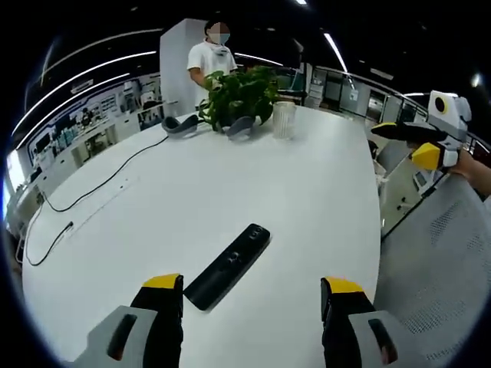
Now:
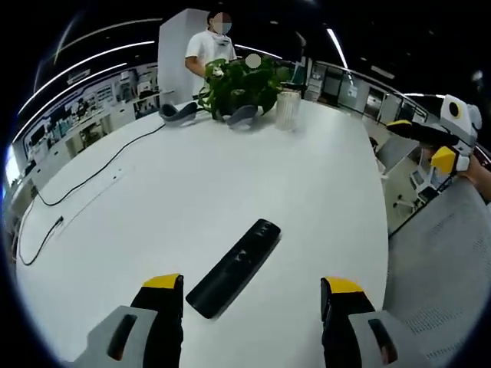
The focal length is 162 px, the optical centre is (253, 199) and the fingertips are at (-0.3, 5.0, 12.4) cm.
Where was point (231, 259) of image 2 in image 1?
[225, 259]
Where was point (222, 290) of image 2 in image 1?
[217, 286]
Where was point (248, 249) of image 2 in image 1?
[241, 251]
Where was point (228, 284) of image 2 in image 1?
[221, 280]
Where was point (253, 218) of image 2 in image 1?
[246, 222]
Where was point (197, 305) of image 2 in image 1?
[194, 299]
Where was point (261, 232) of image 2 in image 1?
[253, 236]
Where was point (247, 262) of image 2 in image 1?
[238, 261]
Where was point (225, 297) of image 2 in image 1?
[219, 291]
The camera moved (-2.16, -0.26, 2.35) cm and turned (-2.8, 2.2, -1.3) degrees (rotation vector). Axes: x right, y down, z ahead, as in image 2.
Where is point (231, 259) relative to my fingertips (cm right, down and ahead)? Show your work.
Match in image 1: (225, 259)
Lens distortion: too large to triangulate
Depth ≈ 18.1 cm
Right of the camera ≈ -2.6 cm
Down from the camera ≈ 7.1 cm
Offset = (right, down, depth) − fingertips = (-2.6, 7.1, 18.1) − (-0.3, 5.0, 12.4) = (-2.3, 2.1, 5.7) cm
Between the fingers? no
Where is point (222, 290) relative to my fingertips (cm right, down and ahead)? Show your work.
Match in image 1: (217, 286)
Lens distortion: large, but it has little effect on this depth
With the camera's turn undone = (217, 286) rotated by (2.8, -2.2, 1.3) degrees = (210, 276)
Disparity in y = 276 − 290 = -14 px
Pixels from centre = 276 − 199 = 77 px
Depth = (focal length × move down − pixels from centre × move ahead) / disparity = (162 × (-0.26) − 77 × 2.35) / (-14) = (-42.12 − 180.95) / (-14) = -223.07 / (-14) = 15.9 cm
Right of the camera ≈ -3.5 cm
Down from the camera ≈ 10.2 cm
Offset = (right, down, depth) − fingertips = (-3.5, 10.2, 15.9) − (-0.3, 5.0, 12.4) = (-3.2, 5.2, 3.5) cm
Between the fingers? no
